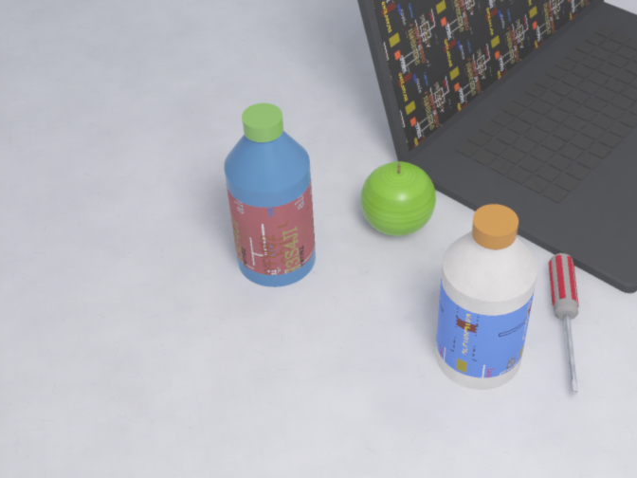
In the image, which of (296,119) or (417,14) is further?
(296,119)

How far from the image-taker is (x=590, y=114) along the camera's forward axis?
92.0 cm

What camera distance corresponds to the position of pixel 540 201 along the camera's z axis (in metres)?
0.841

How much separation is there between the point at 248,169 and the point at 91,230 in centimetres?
20.2

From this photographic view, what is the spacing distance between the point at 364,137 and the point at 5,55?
406mm

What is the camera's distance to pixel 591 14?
3.409ft

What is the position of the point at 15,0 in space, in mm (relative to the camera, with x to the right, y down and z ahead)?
(-345, -272, 1119)

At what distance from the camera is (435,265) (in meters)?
0.810

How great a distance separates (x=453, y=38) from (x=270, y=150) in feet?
0.857

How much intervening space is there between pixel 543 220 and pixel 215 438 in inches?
13.18

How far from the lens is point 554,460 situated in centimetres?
67.6

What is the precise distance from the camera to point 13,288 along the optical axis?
2.658 ft

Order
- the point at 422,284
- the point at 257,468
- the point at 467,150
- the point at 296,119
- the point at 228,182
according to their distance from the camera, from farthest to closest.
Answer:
1. the point at 296,119
2. the point at 467,150
3. the point at 422,284
4. the point at 228,182
5. the point at 257,468

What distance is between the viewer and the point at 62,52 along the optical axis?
104.4cm

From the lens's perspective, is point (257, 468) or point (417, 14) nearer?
point (257, 468)

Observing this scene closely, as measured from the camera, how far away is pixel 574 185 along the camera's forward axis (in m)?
0.852

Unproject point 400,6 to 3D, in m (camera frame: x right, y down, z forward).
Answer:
(0.070, -0.199, 0.826)

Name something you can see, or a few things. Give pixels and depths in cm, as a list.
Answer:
- laptop (570, 119): 91.5 cm
- bottle (485, 302): 64.9 cm
- screwdriver (565, 303): 75.0 cm
